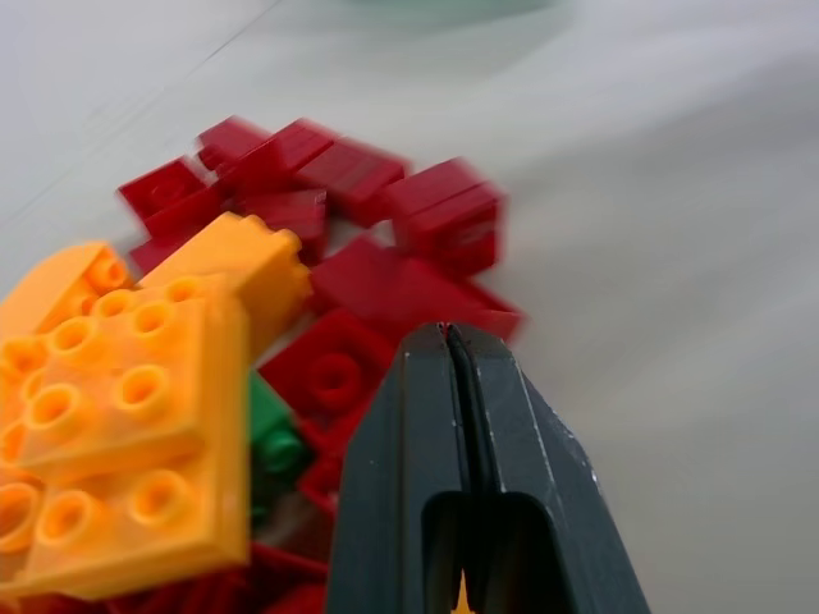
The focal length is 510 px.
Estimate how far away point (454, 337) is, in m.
0.08
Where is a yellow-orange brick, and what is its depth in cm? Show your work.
Pixel: (237, 246)
Endpoints: (189, 241), (298, 312)
Size in the image = √((298 - 189)² + (312 - 241)²) = 130 px
True size ≈ 4.1 cm
Distance = focal length × true size / size in the image = 510 × 4.1 / 130 = 16.1 cm
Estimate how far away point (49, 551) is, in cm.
9.1
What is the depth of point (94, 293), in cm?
15.4
